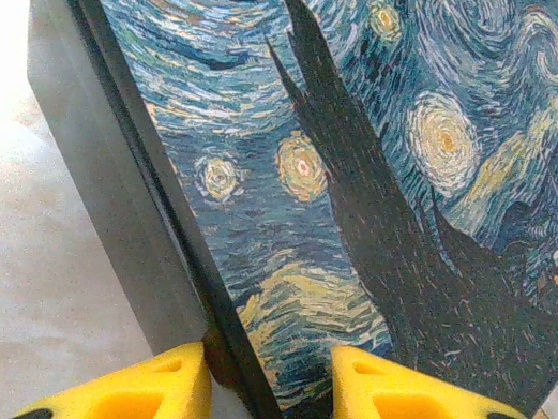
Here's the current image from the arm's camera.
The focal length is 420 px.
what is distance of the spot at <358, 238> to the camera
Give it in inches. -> 4.1 inches
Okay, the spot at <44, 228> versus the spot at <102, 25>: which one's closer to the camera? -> the spot at <102, 25>
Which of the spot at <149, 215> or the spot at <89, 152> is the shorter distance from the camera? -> the spot at <149, 215>
